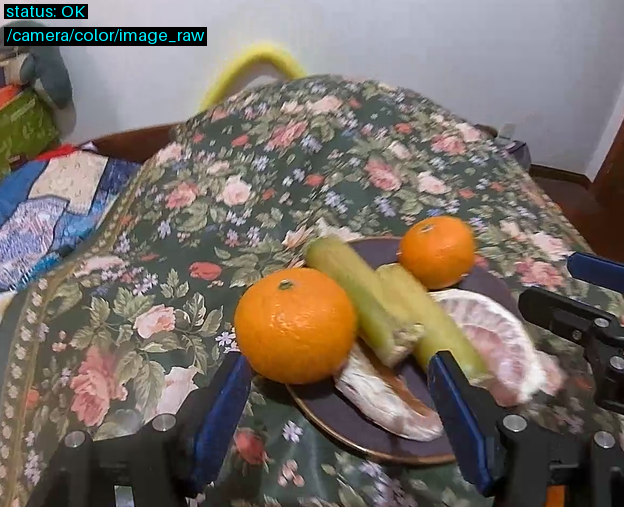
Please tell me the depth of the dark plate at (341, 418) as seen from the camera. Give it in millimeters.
168 mm
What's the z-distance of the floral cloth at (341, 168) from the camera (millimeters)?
385 mm
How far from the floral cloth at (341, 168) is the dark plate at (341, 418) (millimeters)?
291 mm
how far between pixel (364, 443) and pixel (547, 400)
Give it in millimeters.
147 mm
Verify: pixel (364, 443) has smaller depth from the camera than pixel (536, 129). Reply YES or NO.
YES
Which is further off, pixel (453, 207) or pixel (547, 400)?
pixel (453, 207)
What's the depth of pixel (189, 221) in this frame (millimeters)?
350 mm
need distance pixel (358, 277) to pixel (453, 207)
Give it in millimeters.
225 mm
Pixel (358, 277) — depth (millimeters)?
205 mm
